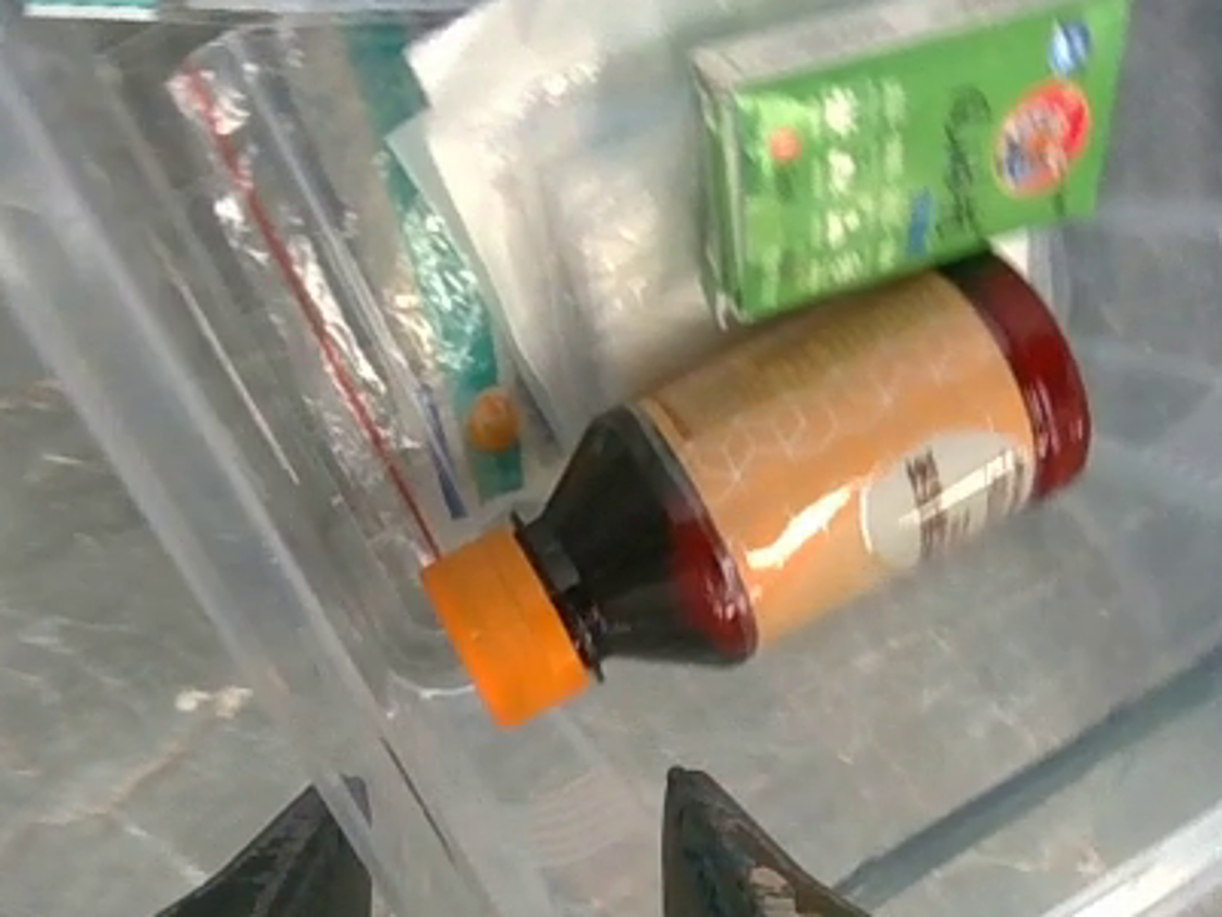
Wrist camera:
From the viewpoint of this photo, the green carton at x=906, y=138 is 6.8 inches away.
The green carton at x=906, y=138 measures 1.4 inches across.
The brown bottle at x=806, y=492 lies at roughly 7.0 inches from the camera.
